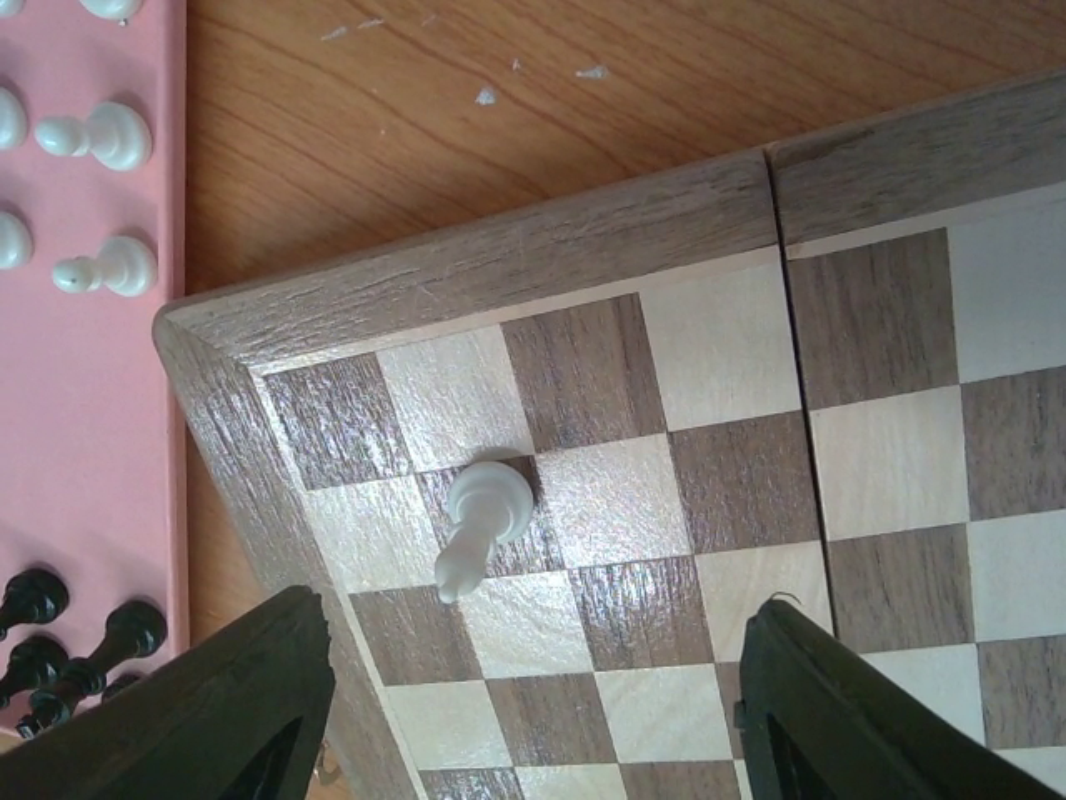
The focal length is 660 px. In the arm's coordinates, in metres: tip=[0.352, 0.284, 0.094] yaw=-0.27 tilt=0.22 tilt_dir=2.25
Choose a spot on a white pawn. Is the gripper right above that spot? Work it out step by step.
White pawn: at (117, 134)
Going straight down, the gripper lands at: (585, 473)
Gap right in the image ≈ -0.118 m
Gap up in the image ≈ 0.073 m
Image right, in the arm's axes = (cos(yaw), sin(yaw)) = (cos(-0.27), sin(-0.27)) = (0.964, -0.267)
Image up, in the arm's axes = (-sin(yaw), cos(yaw)) = (0.267, 0.964)
Move = gap right × image right + gap up × image up = -0.118 × (0.964, -0.267) + 0.073 × (0.267, 0.964) = (-0.094, 0.102) m
New position = tip + move = (0.352, 0.284) + (-0.094, 0.102) = (0.258, 0.386) m
Length of the move = √((-0.094)² + 0.102²) = 0.139 m
Lined up (within 0.02 m)? 0.139 ≥ 0.02, so no
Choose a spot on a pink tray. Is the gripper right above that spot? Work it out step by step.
Pink tray: at (90, 429)
Going straight down, the gripper lands at: (585, 473)
Gap right in the image ≈ -0.153 m
Gap up in the image ≈ -0.009 m (measured in the arm's xy plane; from this camera angle, the point appears above the landing spot)
Image right, in the arm's axes = (cos(yaw), sin(yaw)) = (cos(-0.27), sin(-0.27)) = (0.964, -0.267)
Image up, in the arm's axes = (-sin(yaw), cos(yaw)) = (0.267, 0.964)
Move = gap right × image right + gap up × image up = -0.153 × (0.964, -0.267) + (-0.009) × (0.267, 0.964) = (-0.150, 0.032) m
New position = tip + move = (0.352, 0.284) + (-0.150, 0.032) = (0.202, 0.316) m
Length of the move = √((-0.150)² + 0.032²) = 0.153 m
Lined up (within 0.02 m)? 0.153 ≥ 0.02, so no
